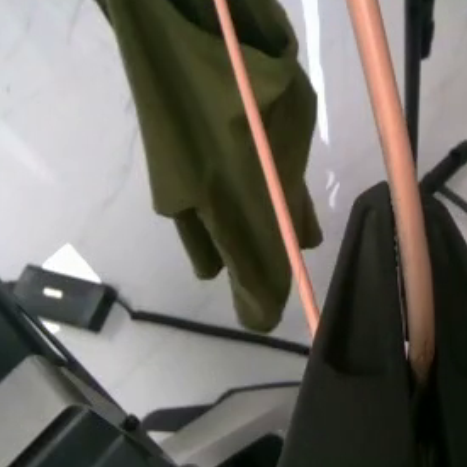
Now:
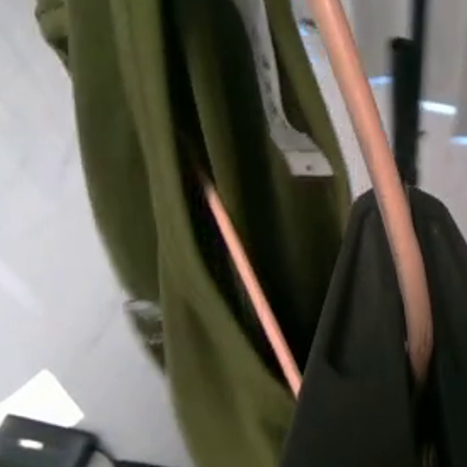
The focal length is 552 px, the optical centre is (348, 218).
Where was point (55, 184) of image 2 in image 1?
[61, 48]
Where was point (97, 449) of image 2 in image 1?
[116, 299]
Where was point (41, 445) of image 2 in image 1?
[61, 294]
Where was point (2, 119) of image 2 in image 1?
out of view
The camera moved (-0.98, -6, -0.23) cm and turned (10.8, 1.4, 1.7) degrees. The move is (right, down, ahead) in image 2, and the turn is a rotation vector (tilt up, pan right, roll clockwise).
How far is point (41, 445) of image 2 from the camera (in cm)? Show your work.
In image 1: (61, 294)
Lens distortion: too large to triangulate
Estimated depth ≈ 109.1 cm
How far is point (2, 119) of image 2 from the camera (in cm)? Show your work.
In image 1: out of view, so can't triangulate
Estimated depth ≈ 176.4 cm
